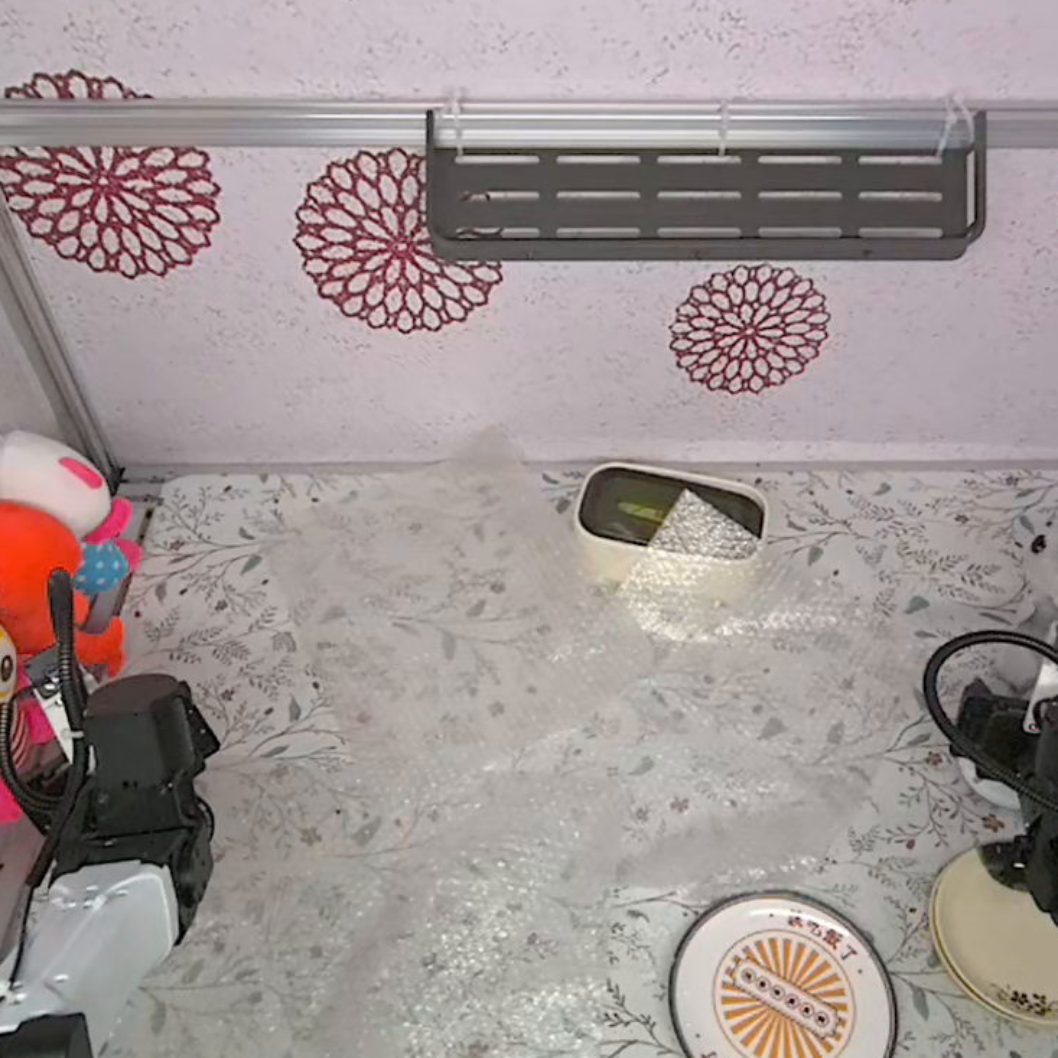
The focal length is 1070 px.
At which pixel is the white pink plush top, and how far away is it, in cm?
(23, 466), 95.9 cm
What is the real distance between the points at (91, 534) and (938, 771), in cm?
82.4
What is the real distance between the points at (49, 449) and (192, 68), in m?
0.354
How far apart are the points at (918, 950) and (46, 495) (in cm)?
85.5
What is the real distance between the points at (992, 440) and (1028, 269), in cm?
23.4
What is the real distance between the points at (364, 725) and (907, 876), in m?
0.511
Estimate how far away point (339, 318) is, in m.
1.129
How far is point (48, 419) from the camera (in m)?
1.175
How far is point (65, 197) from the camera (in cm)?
102.1
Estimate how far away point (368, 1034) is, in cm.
82.6
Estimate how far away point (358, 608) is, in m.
1.113
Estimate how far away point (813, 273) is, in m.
1.096
